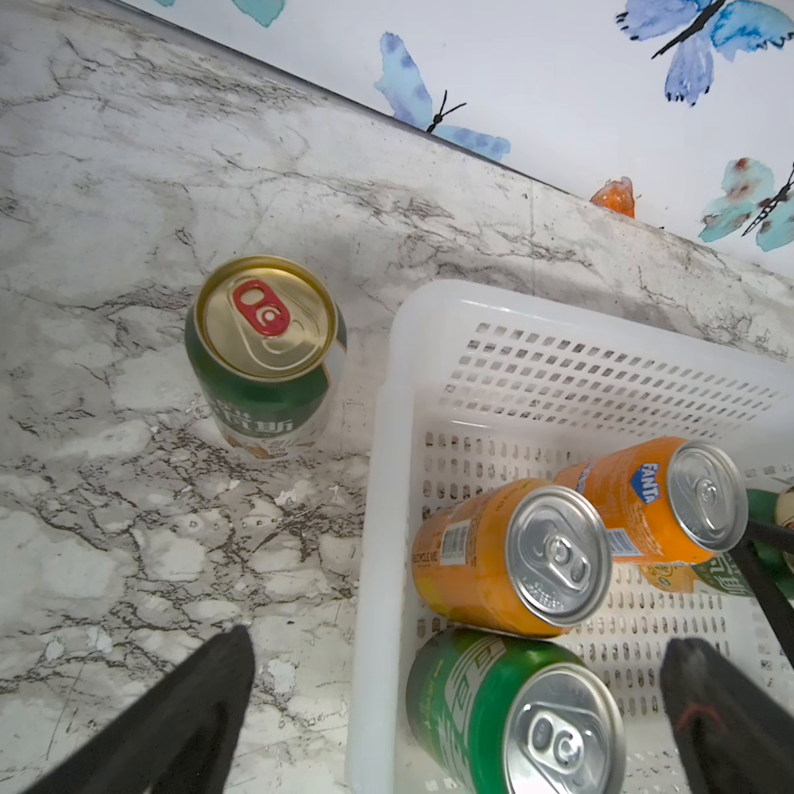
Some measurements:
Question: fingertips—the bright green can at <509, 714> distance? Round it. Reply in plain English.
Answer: From the fingertips, the distance to the bright green can at <509, 714> comes to 9 cm.

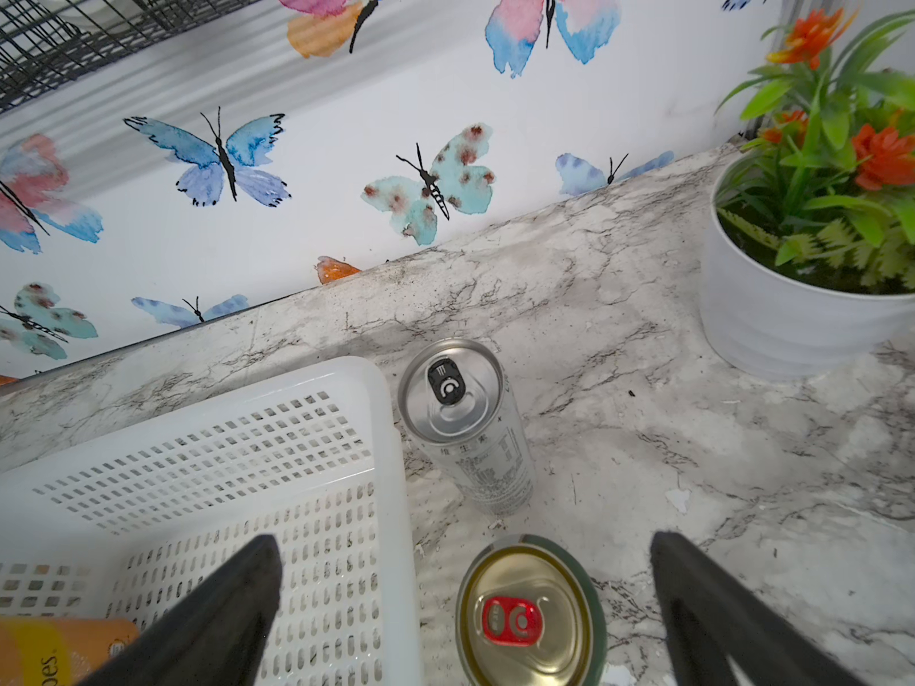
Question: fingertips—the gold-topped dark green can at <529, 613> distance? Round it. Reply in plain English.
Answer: From the fingertips, the distance to the gold-topped dark green can at <529, 613> comes to 9 cm.

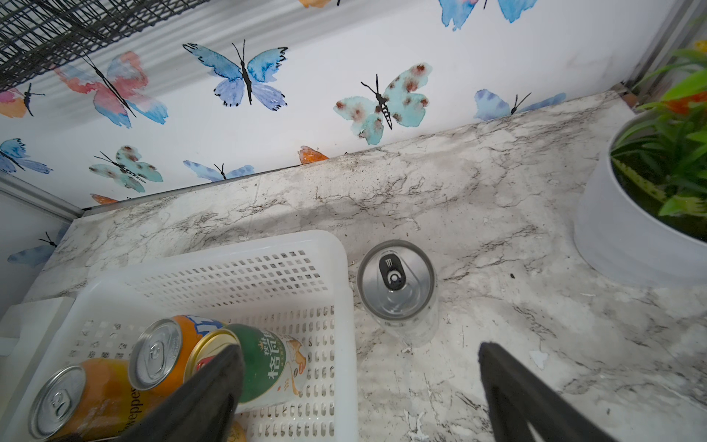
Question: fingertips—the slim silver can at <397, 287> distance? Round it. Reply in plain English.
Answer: From the fingertips, the distance to the slim silver can at <397, 287> comes to 8 cm.

